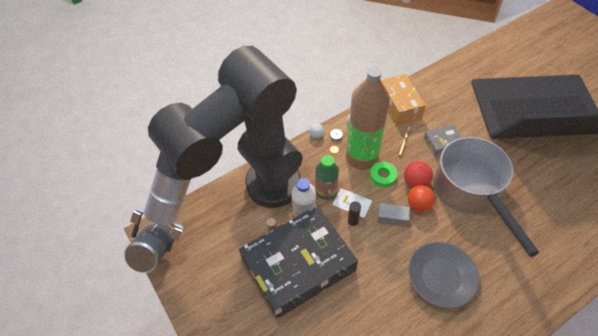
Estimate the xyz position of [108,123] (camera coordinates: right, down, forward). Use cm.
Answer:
(-95.1, -22.5, 236.6)

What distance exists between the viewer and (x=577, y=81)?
4.605ft

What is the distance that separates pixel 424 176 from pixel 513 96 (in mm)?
440

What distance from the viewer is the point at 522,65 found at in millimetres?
1465

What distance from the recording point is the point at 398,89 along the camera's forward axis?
133.6cm

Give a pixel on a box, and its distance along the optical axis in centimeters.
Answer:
(297, 261), 104.9 centimeters

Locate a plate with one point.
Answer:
(443, 275)

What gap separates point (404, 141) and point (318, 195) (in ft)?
0.963

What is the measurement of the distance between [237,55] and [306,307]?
1.837ft

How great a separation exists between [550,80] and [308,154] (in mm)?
766

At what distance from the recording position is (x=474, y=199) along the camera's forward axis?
1.116 m

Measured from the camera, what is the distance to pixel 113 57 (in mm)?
2641

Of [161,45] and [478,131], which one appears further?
[161,45]

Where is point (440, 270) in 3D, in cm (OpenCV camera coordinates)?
(32.4, 23.5, 108.7)

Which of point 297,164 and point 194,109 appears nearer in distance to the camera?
point 194,109

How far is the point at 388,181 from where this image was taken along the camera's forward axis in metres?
1.210

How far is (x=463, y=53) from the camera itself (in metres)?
1.500

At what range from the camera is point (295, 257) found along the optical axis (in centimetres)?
105.4

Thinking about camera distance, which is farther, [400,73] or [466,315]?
[400,73]

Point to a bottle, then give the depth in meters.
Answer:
(326, 178), 1.127 meters
